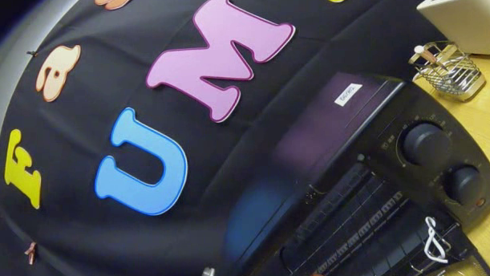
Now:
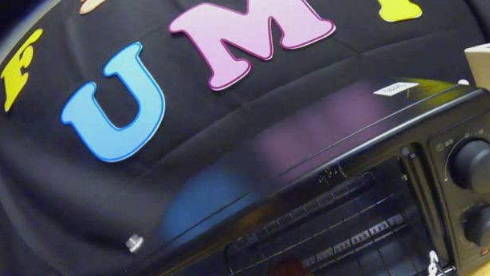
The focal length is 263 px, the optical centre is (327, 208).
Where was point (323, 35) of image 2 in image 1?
[288, 38]
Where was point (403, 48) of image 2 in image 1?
[369, 19]
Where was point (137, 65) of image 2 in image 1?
[140, 127]
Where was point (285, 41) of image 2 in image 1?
[258, 56]
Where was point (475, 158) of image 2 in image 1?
[415, 144]
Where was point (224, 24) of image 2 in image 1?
[195, 63]
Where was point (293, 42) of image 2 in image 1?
[264, 55]
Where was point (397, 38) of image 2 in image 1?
[356, 14]
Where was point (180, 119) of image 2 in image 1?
[203, 157]
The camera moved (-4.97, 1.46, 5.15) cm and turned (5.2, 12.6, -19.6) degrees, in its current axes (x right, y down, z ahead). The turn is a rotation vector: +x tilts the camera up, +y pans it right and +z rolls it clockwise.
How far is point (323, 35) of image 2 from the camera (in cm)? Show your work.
Same point in image 1: (288, 38)
Lens distortion: too large to triangulate
Estimated depth ≈ 53.4 cm
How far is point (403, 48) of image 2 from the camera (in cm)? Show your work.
Same point in image 1: (369, 19)
Lens distortion: too large to triangulate
Estimated depth ≈ 58.4 cm
